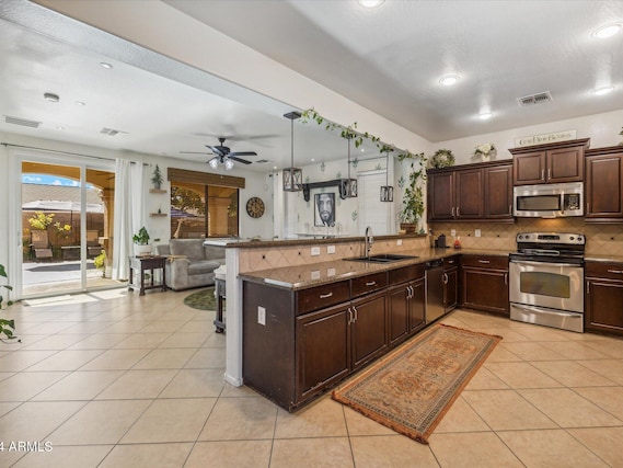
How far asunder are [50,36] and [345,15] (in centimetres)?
190

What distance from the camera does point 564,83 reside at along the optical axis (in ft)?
10.3

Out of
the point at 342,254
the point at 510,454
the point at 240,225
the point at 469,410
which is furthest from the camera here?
the point at 240,225

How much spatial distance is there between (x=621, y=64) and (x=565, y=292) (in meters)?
2.45

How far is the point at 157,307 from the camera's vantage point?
490 centimetres

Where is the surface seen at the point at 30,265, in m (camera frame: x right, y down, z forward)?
(-4.93, 0.56, 5.61)

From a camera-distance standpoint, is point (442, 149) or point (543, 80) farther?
point (442, 149)

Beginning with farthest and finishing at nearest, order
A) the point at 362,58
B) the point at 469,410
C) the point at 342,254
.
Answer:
the point at 342,254, the point at 362,58, the point at 469,410

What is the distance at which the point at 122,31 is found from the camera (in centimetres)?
195

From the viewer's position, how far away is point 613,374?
257cm

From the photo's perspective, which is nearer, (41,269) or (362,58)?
(362,58)

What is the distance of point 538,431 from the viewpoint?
1898 millimetres

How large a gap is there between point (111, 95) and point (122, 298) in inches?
135

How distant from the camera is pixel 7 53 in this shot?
2.89m

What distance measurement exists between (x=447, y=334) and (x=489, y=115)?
9.69ft

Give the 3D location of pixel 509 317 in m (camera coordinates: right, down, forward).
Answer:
(2.70, 1.13, 4.06)

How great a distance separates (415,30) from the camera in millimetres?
2330

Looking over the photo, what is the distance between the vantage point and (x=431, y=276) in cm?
375

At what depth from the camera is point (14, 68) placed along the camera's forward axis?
3.16m

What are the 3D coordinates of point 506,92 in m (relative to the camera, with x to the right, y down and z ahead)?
(2.20, -1.59, 3.37)

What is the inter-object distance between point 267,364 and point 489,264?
3468 millimetres

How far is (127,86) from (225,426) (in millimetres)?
3524

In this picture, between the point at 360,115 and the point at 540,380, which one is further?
the point at 360,115
